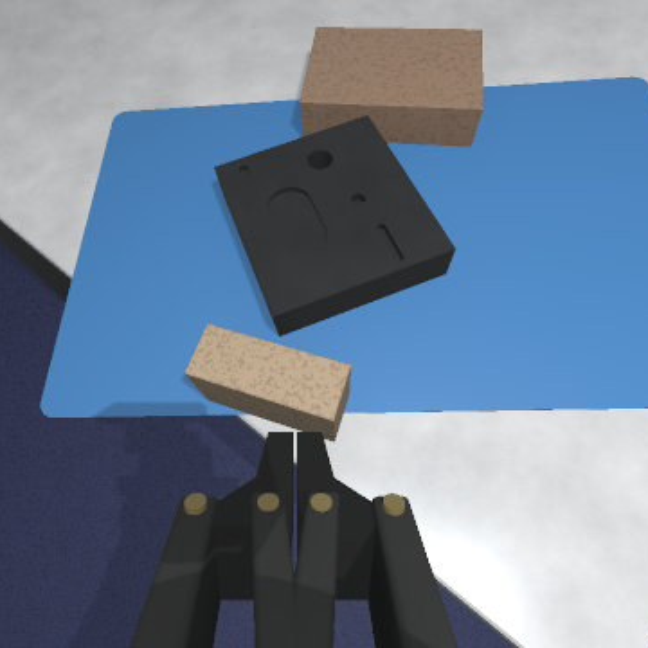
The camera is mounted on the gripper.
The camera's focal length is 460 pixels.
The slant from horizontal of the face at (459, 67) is 0°.
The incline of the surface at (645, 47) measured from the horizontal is 0°.
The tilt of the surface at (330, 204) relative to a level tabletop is 0°.
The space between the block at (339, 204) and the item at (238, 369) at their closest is 3 cm.
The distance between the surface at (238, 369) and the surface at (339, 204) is 16 cm.
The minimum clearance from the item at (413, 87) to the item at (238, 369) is 23 cm.
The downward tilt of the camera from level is 64°.
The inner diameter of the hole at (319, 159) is 2 cm.
